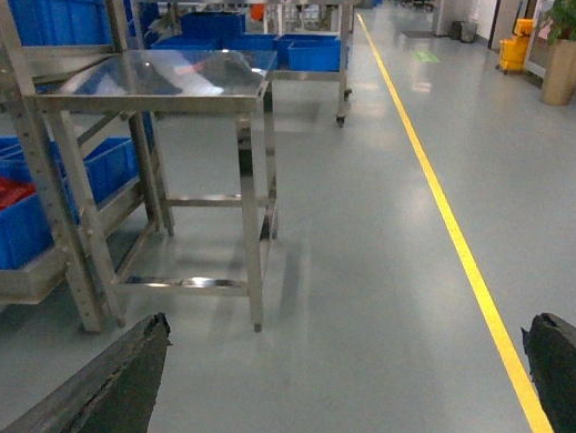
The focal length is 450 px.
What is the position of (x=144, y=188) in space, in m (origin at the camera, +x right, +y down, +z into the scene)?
(-0.594, -0.116, 1.871)

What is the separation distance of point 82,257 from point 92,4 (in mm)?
857

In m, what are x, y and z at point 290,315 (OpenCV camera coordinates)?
(0.007, 0.344, 1.528)

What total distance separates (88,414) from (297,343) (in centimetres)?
139.5

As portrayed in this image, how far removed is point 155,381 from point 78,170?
122.5 centimetres

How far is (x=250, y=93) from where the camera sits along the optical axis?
1085 millimetres

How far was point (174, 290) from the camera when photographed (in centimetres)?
137.5

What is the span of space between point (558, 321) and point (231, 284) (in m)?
1.31

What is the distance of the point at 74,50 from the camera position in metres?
1.38

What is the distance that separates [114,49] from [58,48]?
318 mm

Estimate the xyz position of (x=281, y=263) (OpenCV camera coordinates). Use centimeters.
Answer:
(-2.7, 19.2, 179.8)

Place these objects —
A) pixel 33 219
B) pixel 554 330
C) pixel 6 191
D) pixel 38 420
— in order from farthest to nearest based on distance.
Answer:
pixel 6 191 > pixel 33 219 > pixel 554 330 > pixel 38 420

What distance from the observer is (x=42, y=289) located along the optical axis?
122.1 centimetres

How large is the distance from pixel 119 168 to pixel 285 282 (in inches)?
32.35

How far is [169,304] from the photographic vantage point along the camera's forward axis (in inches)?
62.53

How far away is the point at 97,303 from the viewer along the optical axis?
141.7cm

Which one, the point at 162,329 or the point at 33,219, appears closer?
the point at 162,329

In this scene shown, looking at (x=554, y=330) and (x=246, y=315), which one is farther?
(x=246, y=315)

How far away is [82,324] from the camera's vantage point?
4.945ft

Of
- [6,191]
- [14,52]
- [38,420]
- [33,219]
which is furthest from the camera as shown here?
[6,191]

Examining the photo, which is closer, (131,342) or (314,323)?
(131,342)

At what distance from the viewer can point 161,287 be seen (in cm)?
137.6

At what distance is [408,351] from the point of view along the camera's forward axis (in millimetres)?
1373
